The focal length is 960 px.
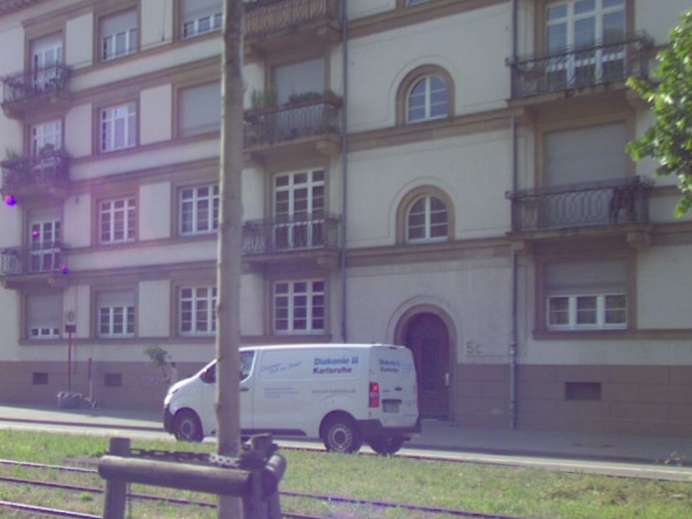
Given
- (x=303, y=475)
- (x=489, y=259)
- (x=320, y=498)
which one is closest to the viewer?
(x=320, y=498)

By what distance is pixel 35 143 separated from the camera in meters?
34.7

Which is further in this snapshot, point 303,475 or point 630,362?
point 630,362

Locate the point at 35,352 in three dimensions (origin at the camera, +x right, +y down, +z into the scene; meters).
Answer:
(-11.20, 3.25, 33.53)

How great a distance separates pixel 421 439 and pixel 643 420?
9.50 m

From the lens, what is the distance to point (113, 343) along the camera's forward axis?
104ft

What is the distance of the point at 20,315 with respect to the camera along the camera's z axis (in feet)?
112

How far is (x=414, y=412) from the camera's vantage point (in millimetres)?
15882

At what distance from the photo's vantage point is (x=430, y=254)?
26555mm

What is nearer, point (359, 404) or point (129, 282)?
point (359, 404)

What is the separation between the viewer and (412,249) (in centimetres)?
2671

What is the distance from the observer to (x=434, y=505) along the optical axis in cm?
1112

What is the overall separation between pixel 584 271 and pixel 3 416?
17.8 m

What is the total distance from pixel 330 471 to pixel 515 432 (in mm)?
11928

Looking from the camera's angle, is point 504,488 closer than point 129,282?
Yes

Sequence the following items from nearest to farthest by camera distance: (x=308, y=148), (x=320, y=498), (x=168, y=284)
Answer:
(x=320, y=498), (x=308, y=148), (x=168, y=284)

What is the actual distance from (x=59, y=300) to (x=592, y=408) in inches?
719

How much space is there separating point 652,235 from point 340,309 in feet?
26.3

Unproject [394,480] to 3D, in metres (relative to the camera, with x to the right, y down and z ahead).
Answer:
(0.63, 2.90, 13.31)

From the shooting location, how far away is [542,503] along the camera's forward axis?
11.4 meters

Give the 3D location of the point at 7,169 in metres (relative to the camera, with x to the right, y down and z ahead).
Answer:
(-12.43, -3.38, 34.17)

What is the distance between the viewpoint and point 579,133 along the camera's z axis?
25.3 metres

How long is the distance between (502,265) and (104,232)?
14.3m
